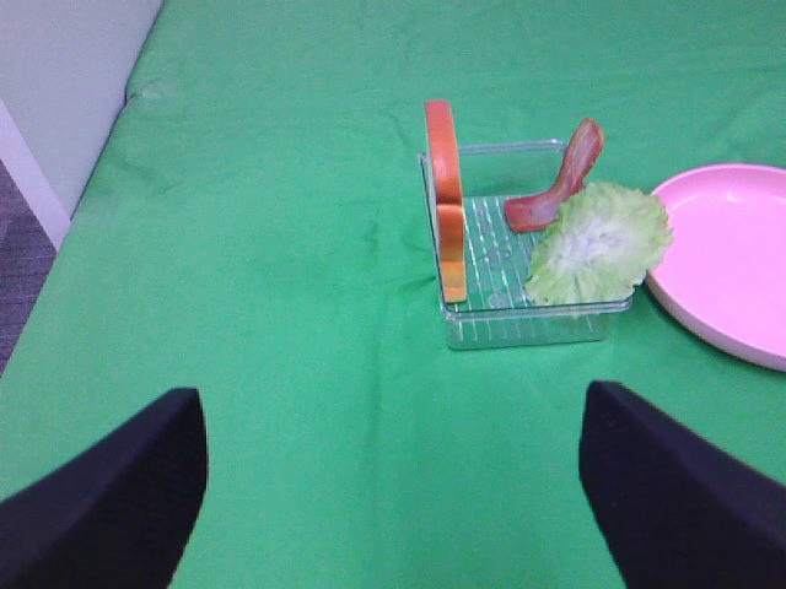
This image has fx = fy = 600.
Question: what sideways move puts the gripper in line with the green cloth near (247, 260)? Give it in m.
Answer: 0.119 metres to the left

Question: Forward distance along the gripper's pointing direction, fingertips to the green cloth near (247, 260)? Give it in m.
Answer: 0.395 metres

